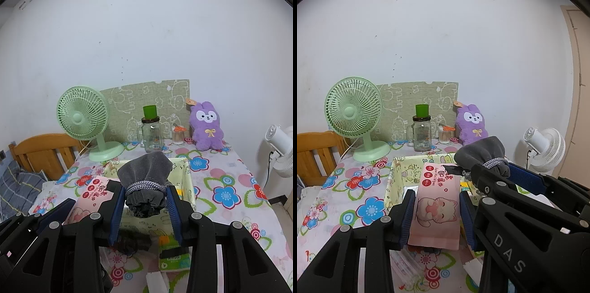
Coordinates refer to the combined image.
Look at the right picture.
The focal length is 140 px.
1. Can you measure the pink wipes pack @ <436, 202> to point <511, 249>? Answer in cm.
8.0 centimetres
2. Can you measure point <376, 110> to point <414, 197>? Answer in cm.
38.8 centimetres
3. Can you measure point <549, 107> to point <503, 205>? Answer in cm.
110.5 centimetres
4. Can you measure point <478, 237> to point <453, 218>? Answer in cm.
4.2 centimetres
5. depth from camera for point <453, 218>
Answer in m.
0.101 metres
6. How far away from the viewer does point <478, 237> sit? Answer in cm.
6.1 centimetres
